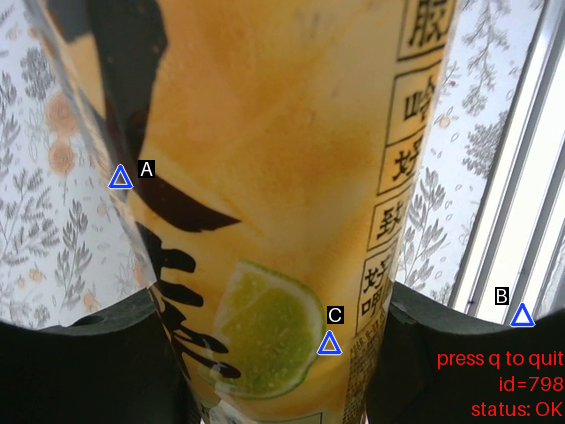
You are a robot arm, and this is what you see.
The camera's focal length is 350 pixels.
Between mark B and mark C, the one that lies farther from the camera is mark B.
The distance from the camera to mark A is 0.06 m.
